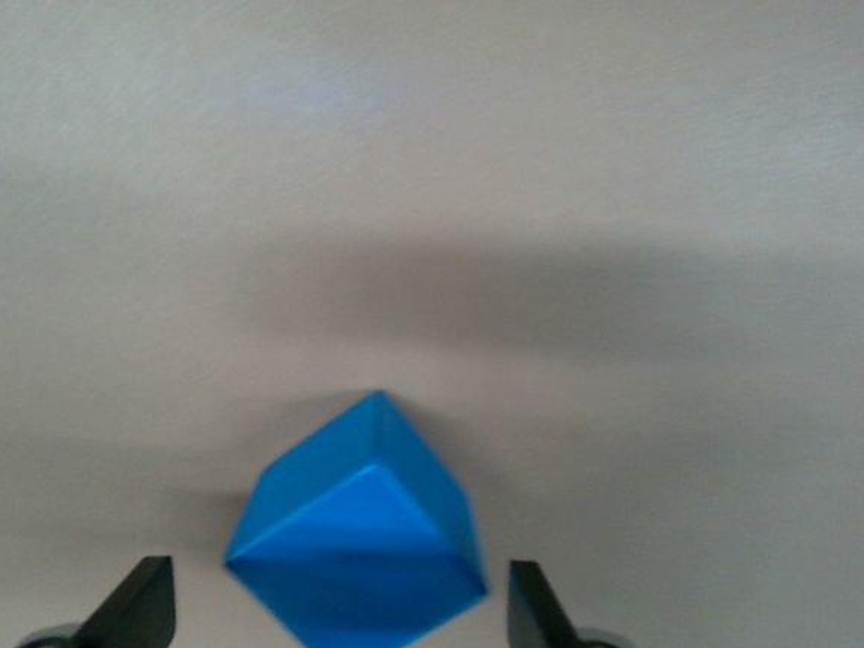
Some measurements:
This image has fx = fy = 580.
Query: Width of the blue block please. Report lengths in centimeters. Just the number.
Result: 6.3
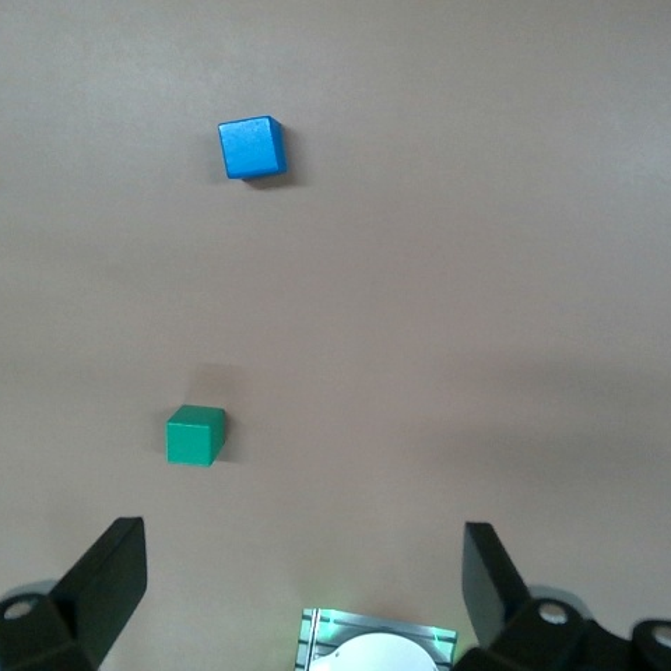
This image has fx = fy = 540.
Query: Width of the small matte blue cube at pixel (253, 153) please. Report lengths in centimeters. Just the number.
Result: 5.6
